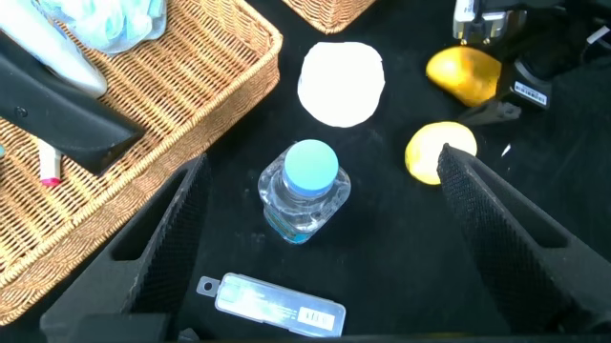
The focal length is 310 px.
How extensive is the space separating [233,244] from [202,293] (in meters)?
0.054

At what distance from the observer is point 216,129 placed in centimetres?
32.7

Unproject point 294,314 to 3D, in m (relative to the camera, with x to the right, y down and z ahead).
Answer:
(-0.005, 0.135, 0.287)

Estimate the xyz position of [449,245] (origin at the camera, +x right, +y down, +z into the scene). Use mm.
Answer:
(163, 82, 335)

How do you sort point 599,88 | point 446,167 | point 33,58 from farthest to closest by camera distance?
point 599,88, point 33,58, point 446,167

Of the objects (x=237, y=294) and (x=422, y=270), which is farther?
(x=422, y=270)

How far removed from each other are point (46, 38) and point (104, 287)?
0.945ft

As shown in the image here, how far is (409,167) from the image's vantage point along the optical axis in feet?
1.085

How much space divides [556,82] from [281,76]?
0.377 metres

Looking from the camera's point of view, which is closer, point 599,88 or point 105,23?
point 105,23

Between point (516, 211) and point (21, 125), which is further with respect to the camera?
point (21, 125)

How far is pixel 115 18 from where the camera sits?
0.933ft

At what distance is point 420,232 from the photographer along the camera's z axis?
336mm

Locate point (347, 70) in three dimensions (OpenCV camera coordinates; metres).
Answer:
(0.055, -0.114, 0.354)

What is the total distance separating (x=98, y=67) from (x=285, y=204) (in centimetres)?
29.4

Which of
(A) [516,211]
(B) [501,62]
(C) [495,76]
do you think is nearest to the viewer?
(A) [516,211]

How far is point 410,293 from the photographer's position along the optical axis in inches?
12.38

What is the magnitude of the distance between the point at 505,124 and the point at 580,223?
0.143m

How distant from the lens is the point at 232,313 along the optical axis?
288 mm

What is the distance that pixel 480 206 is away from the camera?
9.6cm

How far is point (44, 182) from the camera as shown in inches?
12.02

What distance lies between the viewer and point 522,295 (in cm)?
7.8

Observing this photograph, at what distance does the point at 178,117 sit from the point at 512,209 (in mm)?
323
